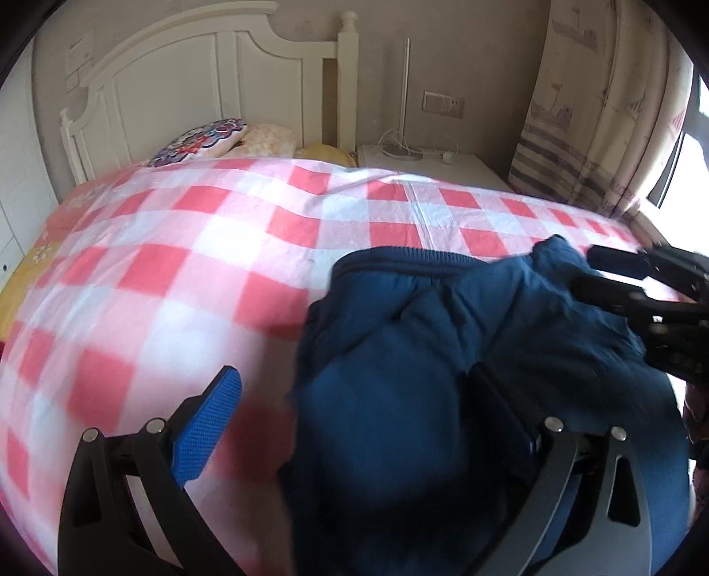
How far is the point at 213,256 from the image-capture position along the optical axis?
0.704ft

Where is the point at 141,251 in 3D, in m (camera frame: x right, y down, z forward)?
(-0.194, -0.038, 0.192)

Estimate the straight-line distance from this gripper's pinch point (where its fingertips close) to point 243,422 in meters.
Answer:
0.088

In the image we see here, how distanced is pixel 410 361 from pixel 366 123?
1.044m

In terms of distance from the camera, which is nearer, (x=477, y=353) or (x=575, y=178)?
(x=477, y=353)

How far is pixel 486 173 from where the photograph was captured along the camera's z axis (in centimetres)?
85.5

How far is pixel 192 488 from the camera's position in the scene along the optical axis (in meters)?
0.110

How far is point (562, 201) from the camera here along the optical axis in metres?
0.687

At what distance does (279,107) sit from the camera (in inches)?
32.00

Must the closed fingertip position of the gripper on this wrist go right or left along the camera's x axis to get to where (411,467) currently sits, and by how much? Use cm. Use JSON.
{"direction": "right", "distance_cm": 2.2}

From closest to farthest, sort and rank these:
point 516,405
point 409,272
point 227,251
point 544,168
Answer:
point 516,405 → point 409,272 → point 227,251 → point 544,168

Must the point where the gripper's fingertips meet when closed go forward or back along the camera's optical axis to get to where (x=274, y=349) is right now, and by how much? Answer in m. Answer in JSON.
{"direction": "forward", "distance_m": 0.065}

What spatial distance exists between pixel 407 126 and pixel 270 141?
0.528 meters

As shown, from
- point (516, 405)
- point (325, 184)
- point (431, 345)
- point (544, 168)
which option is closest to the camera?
point (516, 405)

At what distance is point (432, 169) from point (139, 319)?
0.894 meters

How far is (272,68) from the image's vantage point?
698mm

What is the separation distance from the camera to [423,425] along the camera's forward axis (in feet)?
0.313

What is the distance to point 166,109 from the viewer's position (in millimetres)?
724

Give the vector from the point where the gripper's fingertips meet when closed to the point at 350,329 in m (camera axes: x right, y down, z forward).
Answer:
(-0.001, -0.018, -0.003)

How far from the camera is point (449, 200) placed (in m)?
0.372

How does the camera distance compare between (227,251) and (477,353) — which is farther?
(227,251)

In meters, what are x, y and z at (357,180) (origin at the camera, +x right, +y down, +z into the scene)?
(0.004, -0.167, 0.386)

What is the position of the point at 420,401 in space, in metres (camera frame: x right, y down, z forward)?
(0.026, 0.042, 0.100)

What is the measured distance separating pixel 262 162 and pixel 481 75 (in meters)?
0.992

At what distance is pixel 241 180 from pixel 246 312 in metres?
0.195

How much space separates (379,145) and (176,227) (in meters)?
0.931

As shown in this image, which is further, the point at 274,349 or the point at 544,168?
the point at 544,168
